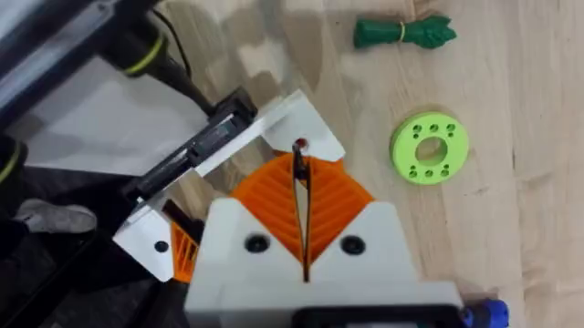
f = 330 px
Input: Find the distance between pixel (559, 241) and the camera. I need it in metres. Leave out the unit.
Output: 0.458
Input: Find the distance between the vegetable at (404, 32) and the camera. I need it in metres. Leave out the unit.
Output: 0.341
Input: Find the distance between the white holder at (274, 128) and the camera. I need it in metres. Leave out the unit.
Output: 0.228
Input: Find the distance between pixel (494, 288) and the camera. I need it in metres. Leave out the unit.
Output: 0.487
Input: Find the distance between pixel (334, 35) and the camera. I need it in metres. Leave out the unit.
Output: 0.367
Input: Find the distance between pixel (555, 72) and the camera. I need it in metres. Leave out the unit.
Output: 0.379
